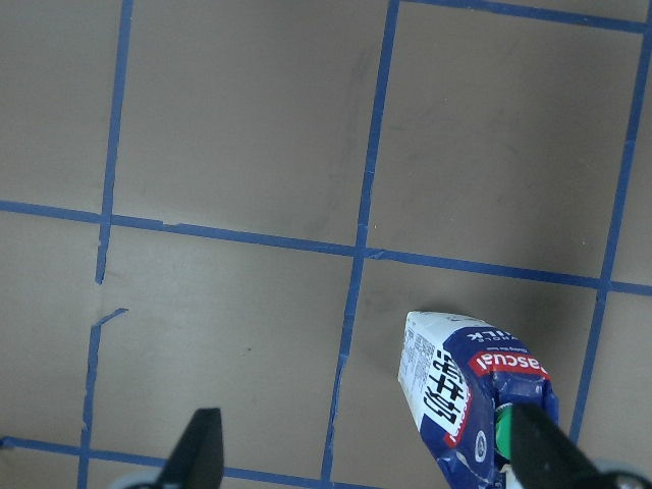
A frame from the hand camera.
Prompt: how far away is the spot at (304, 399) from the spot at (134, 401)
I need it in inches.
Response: ~6.6 inches.

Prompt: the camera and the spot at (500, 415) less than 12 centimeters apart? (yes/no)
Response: No.

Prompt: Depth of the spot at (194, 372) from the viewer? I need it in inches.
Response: ~18.3 inches.

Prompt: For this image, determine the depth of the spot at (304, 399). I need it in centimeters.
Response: ~46.7 centimeters.

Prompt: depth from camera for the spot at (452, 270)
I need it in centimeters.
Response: ~45.2 centimeters.

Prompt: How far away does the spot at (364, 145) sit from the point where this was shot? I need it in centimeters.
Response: ~44.1 centimeters.

